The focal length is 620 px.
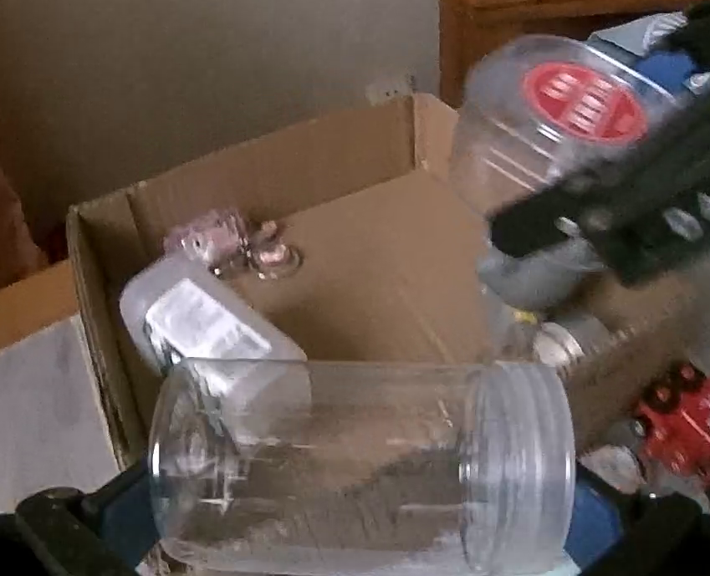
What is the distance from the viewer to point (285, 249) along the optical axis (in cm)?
38.6

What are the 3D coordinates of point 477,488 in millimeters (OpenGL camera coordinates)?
(24, -40, -119)

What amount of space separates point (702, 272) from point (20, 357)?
44.9 centimetres

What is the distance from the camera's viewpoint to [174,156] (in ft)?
3.17

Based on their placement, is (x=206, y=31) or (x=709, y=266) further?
(x=206, y=31)

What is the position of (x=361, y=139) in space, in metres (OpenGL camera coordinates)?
(0.004, 0.102, -0.422)

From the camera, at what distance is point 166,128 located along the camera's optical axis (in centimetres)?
93.0

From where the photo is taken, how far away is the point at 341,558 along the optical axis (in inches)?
4.69

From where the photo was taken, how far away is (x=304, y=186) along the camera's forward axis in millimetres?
420

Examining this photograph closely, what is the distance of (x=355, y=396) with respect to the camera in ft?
0.43

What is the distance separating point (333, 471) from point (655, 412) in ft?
0.70

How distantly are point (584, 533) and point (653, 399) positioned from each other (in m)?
0.19

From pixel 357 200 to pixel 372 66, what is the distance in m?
0.66

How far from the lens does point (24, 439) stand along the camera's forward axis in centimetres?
30.7

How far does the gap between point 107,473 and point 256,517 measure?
0.690 ft

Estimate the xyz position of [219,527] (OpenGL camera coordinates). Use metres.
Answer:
(-0.027, -0.048, -0.117)

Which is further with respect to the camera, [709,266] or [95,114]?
[95,114]

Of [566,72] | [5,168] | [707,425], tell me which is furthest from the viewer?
[5,168]

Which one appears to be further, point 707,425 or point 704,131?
point 707,425

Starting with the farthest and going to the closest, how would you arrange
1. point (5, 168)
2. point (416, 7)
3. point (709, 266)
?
point (416, 7), point (5, 168), point (709, 266)

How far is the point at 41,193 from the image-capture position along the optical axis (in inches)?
35.04

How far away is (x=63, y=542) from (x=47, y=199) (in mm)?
954

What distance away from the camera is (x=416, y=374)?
13.6 centimetres
